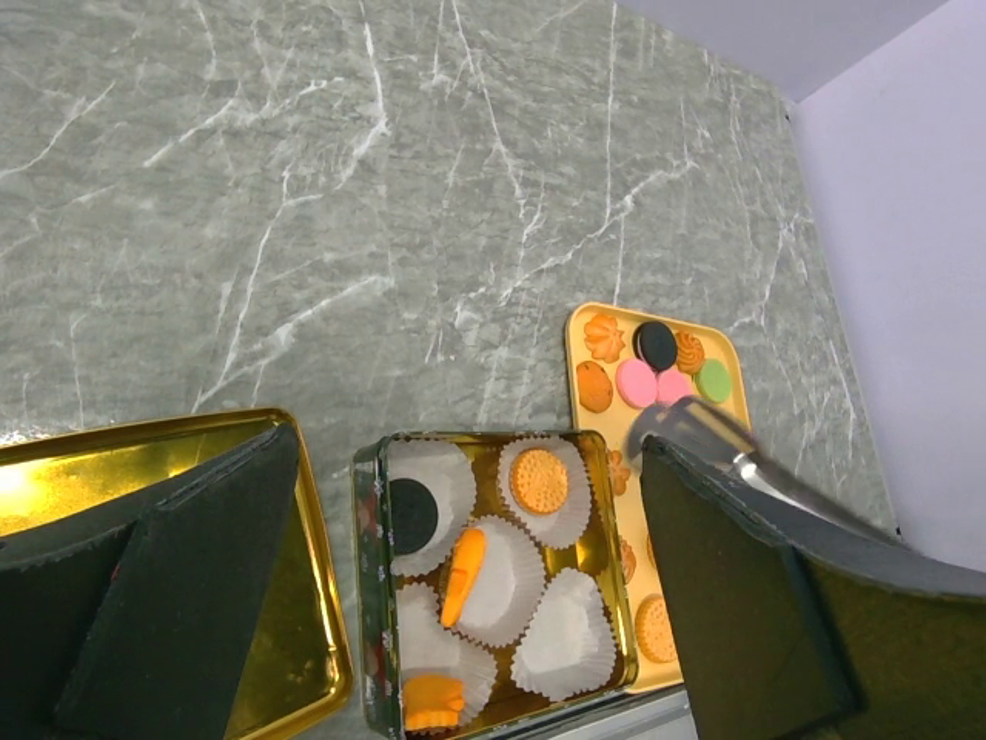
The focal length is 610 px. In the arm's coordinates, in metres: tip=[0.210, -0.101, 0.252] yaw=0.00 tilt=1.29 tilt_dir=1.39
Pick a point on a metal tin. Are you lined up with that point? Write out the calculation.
Metal tin: pixel (367, 617)
Where the gripper would land, going straight down: (250, 529)
Error right in the image ≈ 0.069 m
Error up in the image ≈ -0.046 m
Image right, in the arm's axes = (cos(yaw), sin(yaw)) = (cos(0.00), sin(0.00)) = (1.000, 0.000)
Image up, in the arm's axes = (-sin(yaw), cos(yaw)) = (0.000, 1.000)
Move = error right * image right + error up * image up = 0.069 * (1.000, 0.000) + (-0.046) * (0.000, 1.000) = (0.069, -0.046) m
Goal = tip + move = (0.210, -0.101) + (0.069, -0.046) = (0.279, -0.147) m
Length of the move = sqrt(0.069^2 + (-0.046)^2) = 0.083 m
Lined up (within 0.02 m)? 0.083 >= 0.02, so no
